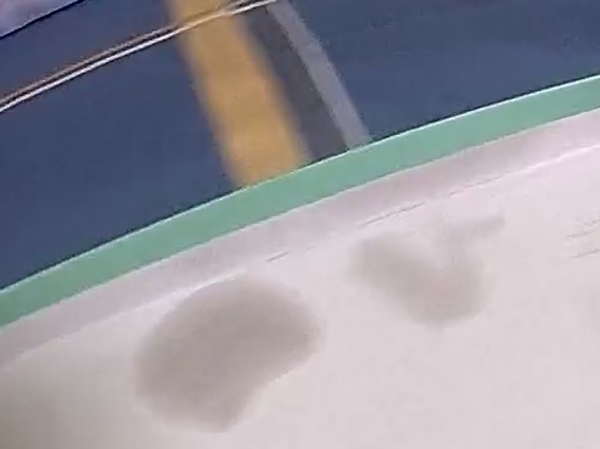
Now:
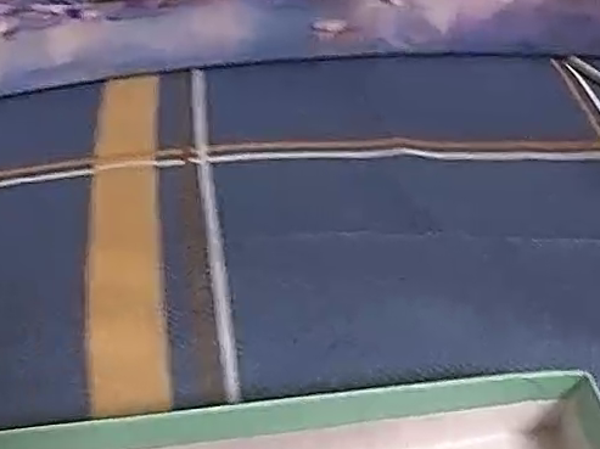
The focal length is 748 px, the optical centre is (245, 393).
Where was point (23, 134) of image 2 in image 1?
[103, 24]
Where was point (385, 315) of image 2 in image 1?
[476, 72]
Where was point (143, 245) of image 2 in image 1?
[247, 69]
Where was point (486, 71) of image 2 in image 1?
out of view
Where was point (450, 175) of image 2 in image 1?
out of view
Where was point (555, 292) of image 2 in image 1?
out of view
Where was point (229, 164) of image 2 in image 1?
out of view
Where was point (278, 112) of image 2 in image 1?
out of view
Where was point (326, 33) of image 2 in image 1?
out of view
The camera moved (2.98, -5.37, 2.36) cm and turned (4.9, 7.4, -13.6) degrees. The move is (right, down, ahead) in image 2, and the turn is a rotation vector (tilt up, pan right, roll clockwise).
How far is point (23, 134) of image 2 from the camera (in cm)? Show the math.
Same point in image 1: (103, 24)
Lens distortion: too large to triangulate
Depth by eye ~ 32.3 cm
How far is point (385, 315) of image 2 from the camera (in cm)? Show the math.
Same point in image 1: (476, 72)
Lens distortion: too large to triangulate
Depth by eye ~ 25.4 cm
